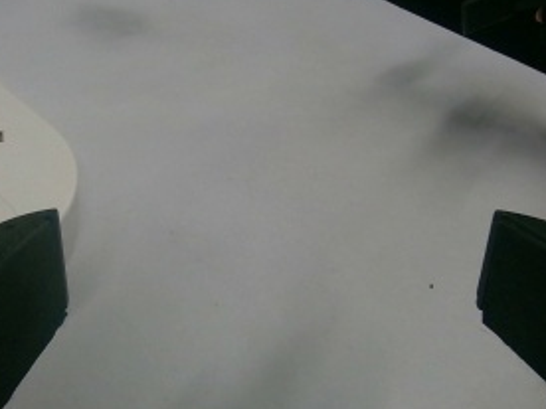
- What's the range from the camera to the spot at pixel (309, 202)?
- It's roughly 23.7 centimetres from the lens.
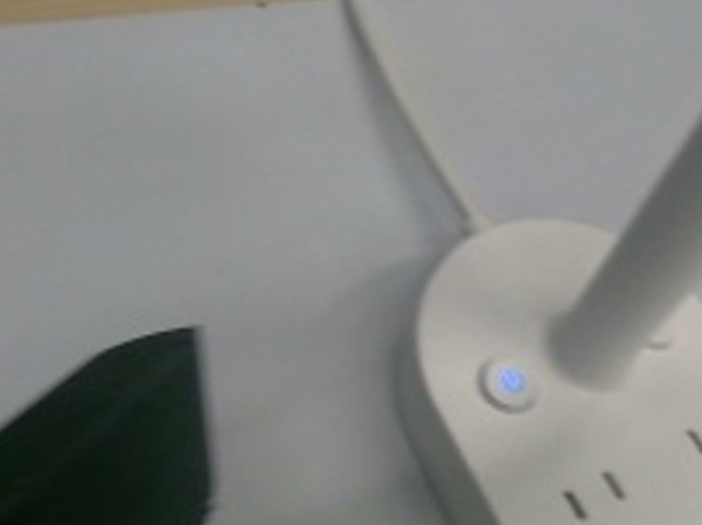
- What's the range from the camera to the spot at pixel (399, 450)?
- It's roughly 21.7 centimetres from the lens.
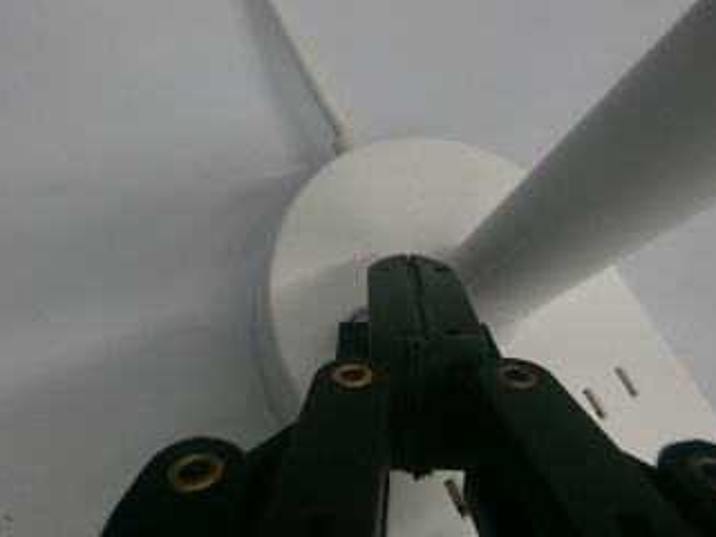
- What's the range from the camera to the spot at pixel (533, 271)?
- It's roughly 8.9 centimetres from the lens.
